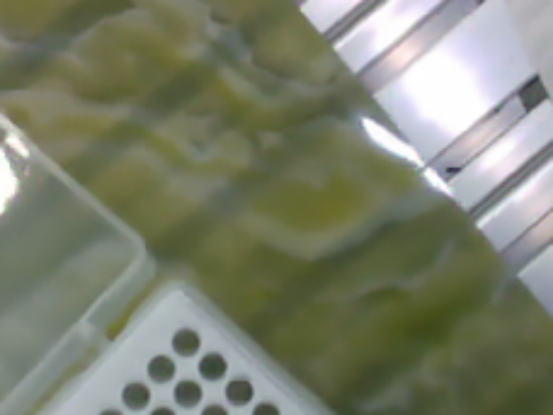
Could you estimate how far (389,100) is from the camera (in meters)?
0.382

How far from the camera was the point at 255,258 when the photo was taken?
37.1 cm

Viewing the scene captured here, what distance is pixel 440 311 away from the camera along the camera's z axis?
1.224 feet

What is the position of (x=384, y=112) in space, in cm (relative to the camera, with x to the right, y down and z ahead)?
(3.7, -3.2, 37.9)

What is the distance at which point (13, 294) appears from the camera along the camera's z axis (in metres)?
0.364

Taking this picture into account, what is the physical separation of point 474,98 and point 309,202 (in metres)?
0.068

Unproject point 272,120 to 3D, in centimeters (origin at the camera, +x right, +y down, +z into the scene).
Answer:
(-0.1, -3.0, 37.7)

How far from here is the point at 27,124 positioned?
37.1 centimetres

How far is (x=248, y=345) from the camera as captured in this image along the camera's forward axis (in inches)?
12.42

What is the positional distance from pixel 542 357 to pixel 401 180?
0.077m

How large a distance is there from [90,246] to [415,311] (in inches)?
4.43

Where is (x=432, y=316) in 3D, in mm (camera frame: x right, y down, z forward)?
(54, 37, 373)

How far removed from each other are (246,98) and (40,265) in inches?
3.54

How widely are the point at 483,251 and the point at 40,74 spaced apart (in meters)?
0.162

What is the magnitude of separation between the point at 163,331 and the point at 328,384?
79 mm

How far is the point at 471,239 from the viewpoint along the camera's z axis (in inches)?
14.82

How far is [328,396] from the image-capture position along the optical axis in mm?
368

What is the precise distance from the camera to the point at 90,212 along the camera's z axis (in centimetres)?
36.9
